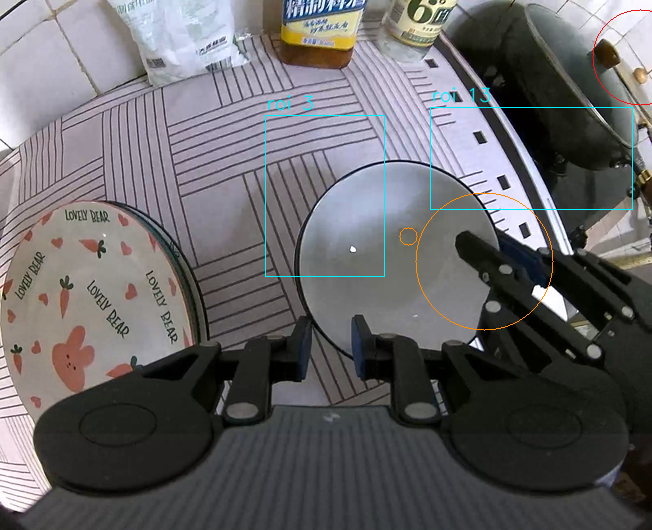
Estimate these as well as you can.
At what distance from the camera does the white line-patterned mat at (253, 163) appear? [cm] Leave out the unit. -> 24.5
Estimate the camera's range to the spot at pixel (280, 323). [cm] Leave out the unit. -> 22.1
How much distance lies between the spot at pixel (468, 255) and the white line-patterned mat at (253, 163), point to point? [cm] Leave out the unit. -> 18.1
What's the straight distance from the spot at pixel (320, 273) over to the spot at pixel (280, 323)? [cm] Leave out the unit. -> 7.3
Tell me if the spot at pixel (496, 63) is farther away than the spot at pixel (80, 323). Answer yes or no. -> yes
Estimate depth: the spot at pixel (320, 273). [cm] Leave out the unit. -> 16.8
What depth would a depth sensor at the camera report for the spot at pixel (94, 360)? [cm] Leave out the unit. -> 17.3
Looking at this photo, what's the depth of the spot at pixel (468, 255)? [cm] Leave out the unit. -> 16.1
